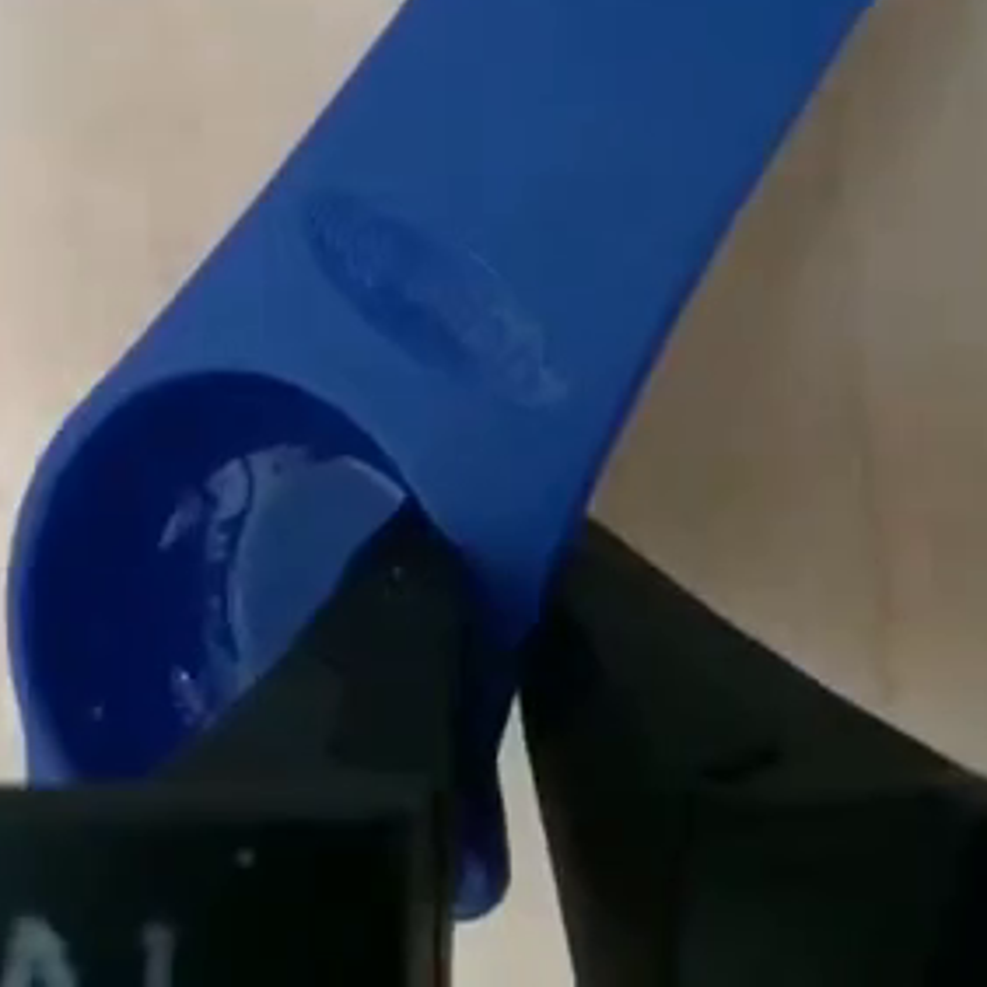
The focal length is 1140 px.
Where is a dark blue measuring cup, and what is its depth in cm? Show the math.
Position in the image: (397, 351)
Edge pixels: (337, 93), (656, 349)
Size in the image = sqrt((656 - 337)^2 + (349 - 93)^2) = 409 px
Real size: about 3.6 cm
Depth = focal length * real size / size in the image = 1140 * 3.6 / 409 = 10.0 cm
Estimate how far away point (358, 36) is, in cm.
13.3
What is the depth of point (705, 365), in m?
0.118
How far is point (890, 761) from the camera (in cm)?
5.9
